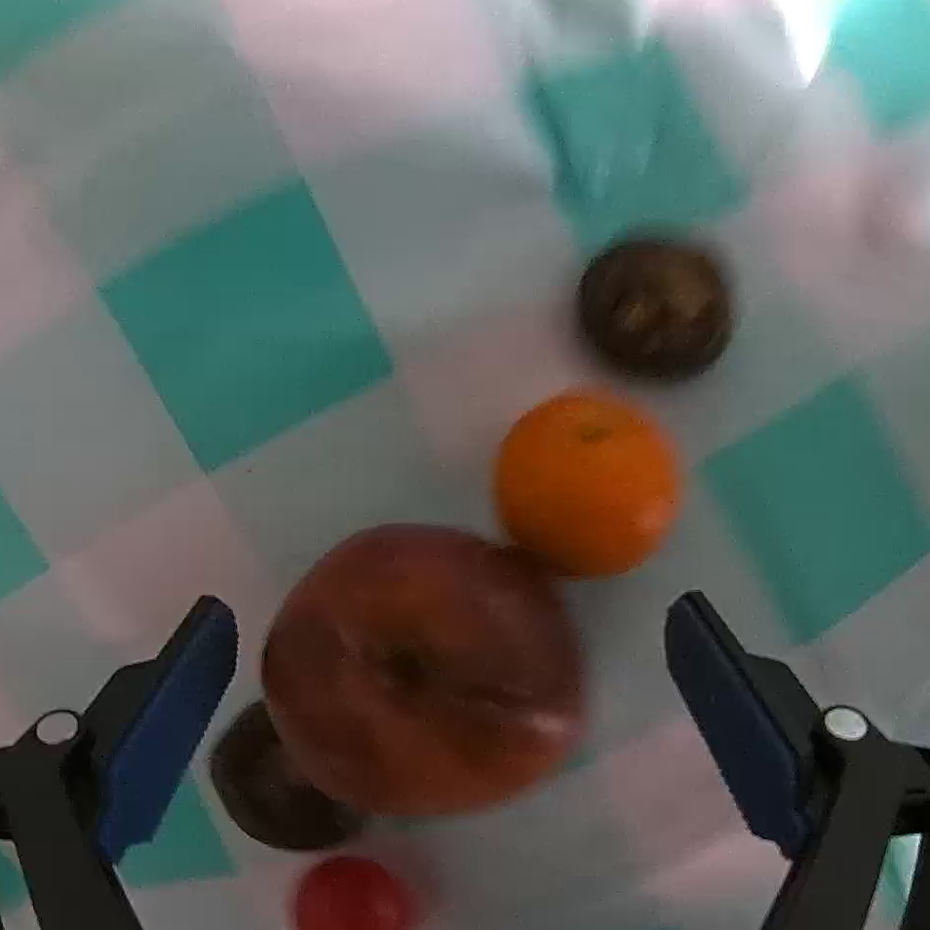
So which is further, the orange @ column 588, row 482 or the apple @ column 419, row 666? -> The orange.
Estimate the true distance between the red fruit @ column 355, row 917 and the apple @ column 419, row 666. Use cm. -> 8.5 centimeters.
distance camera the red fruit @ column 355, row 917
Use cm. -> 11.5 centimeters.
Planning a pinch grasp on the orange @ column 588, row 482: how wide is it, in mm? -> 40 millimeters.
